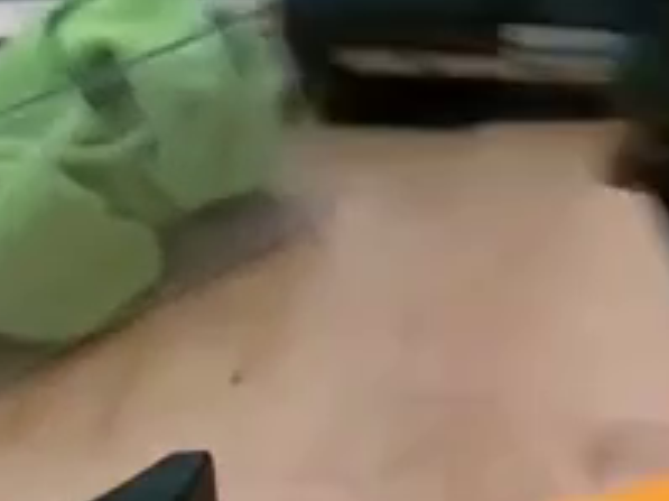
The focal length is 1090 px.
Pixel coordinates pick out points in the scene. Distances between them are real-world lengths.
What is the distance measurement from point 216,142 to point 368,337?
9.5cm

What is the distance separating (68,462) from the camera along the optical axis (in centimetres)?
36.7

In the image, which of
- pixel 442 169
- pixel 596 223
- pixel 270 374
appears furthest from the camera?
pixel 442 169

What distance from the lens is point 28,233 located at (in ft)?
1.268

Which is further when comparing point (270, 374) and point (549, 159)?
point (549, 159)

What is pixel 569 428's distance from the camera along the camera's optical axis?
0.343 metres

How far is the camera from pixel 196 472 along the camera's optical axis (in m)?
0.100

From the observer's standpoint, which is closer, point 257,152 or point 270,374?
point 270,374

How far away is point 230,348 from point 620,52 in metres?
0.261

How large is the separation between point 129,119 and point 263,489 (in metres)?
0.146

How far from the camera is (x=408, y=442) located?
13.73 inches

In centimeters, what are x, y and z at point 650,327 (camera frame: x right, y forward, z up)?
(11.2, 37.8, -2.7)

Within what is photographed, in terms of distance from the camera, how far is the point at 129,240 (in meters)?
0.416

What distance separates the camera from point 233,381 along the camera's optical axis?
39.0cm

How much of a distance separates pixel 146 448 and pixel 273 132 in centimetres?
14.3

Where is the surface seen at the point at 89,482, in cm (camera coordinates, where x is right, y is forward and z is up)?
(-8.0, 35.7, -7.6)

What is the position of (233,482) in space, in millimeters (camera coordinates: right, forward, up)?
(-32, 347, -74)

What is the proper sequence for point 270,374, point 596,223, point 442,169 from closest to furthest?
point 270,374
point 596,223
point 442,169

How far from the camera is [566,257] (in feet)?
1.384

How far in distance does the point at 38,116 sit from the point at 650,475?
0.245 m

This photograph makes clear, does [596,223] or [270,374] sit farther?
[596,223]

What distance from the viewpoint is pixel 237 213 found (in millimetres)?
445

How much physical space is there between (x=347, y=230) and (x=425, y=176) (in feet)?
0.170
